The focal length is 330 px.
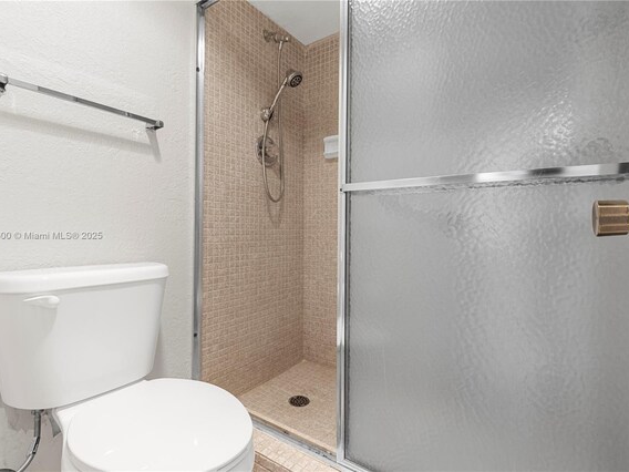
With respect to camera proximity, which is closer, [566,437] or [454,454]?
[566,437]

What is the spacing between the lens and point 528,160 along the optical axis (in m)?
0.74

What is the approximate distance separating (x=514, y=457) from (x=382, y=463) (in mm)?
368

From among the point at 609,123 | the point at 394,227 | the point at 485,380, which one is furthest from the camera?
the point at 394,227

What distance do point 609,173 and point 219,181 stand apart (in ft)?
4.34

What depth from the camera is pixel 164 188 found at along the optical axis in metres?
1.30

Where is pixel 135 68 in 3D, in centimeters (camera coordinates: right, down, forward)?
(-65, -61, 120)

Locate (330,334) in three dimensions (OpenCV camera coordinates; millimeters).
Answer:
(94, 572, 1935)

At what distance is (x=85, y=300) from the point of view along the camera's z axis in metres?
0.90

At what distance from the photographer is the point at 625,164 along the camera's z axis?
0.65m

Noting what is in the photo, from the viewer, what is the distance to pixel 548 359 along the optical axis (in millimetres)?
726

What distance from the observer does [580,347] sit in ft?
2.28

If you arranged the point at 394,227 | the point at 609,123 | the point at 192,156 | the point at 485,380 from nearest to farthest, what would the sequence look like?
the point at 609,123
the point at 485,380
the point at 394,227
the point at 192,156

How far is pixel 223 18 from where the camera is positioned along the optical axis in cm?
149

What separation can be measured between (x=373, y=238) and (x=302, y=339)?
1236 mm

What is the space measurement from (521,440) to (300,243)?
4.72ft

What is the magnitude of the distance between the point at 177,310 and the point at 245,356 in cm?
46

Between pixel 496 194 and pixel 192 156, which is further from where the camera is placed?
pixel 192 156

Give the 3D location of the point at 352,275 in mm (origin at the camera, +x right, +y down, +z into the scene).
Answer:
(119, 122, 1033)

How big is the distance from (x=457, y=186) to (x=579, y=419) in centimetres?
56

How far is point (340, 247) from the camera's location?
1.05 metres

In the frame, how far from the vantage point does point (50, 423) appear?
1.00 metres

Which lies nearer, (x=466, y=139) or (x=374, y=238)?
(x=466, y=139)
